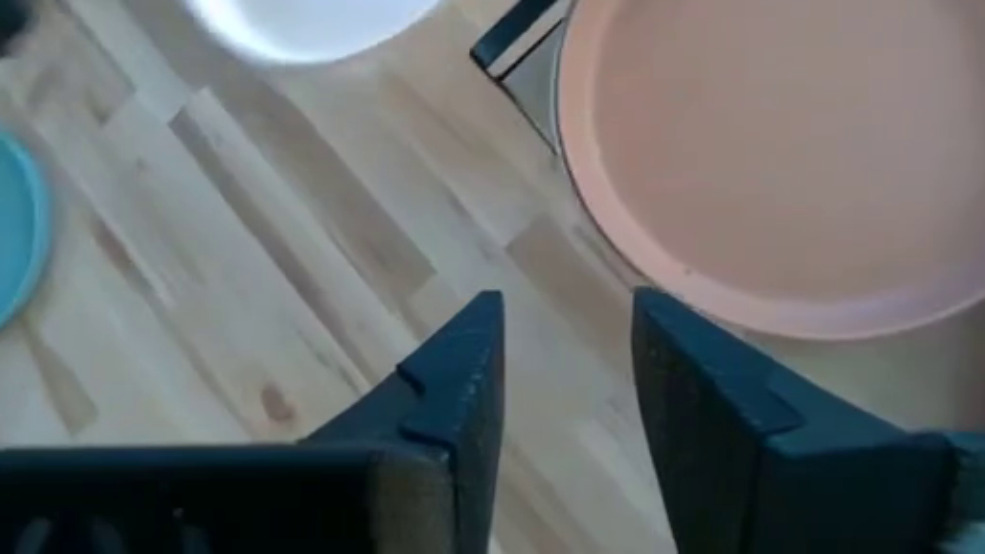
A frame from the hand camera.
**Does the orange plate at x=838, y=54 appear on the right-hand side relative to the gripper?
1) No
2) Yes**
2) Yes

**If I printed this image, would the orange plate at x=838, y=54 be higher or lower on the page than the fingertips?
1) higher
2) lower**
1) higher

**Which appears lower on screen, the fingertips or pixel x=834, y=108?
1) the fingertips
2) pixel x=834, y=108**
1) the fingertips

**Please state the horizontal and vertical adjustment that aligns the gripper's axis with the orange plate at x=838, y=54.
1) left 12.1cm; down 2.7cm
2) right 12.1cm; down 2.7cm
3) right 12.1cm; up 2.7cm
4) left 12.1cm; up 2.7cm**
3) right 12.1cm; up 2.7cm

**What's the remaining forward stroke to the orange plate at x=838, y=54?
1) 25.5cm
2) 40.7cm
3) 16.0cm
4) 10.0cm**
3) 16.0cm

